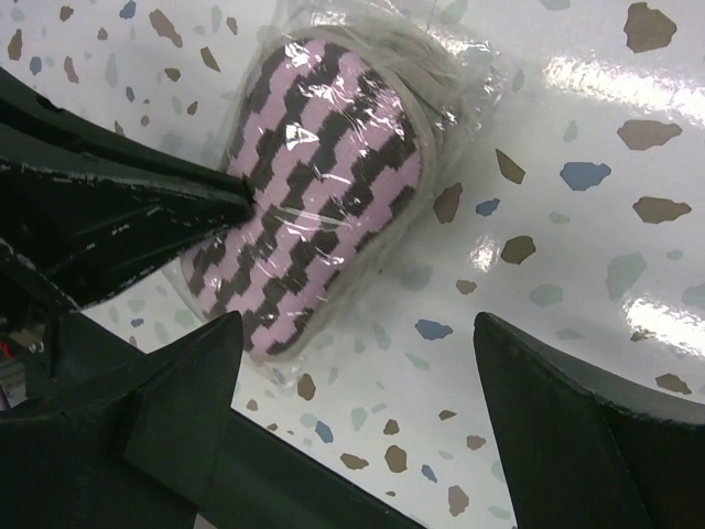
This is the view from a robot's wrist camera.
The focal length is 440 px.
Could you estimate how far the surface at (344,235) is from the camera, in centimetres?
The camera is 17.9 centimetres from the surface at (344,235).
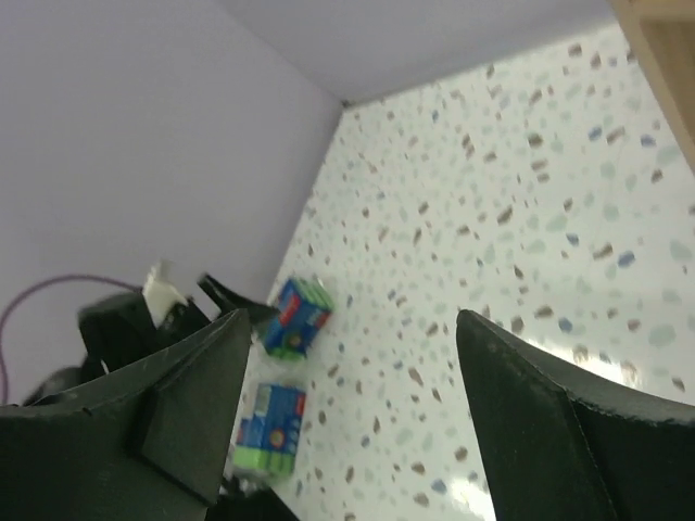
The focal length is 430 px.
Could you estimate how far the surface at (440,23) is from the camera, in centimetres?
The camera is 64.1 centimetres from the surface at (440,23).
